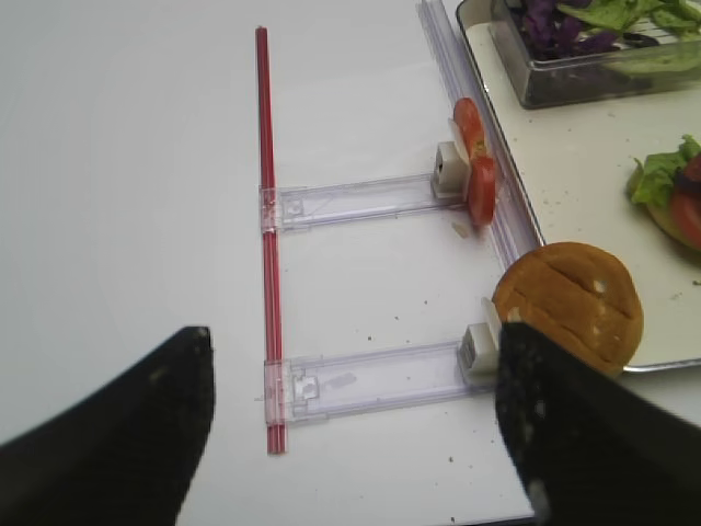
Question: Please tell me the depth of the point at [661, 296] as seen from the camera. Report lengths in millimeters. Digits only.
Answer: 351

Question: Report the point-to-point distance between the point at [220, 446] and the point at [661, 296]. Report lengths in millimeters. Digits only.
Answer: 292

Question: Can you tell if the point at [220, 446] is closer to the camera than the point at [186, 149]? Write 1 for yes and 0 for no.
Answer: 1

Question: what is distance of the point at [680, 272] to the camera
Report lengths in millimeters. Digits only.
Answer: 360

Question: What is the depth value of the point at [187, 20] in millimeters? Digits only.
Answer: 545

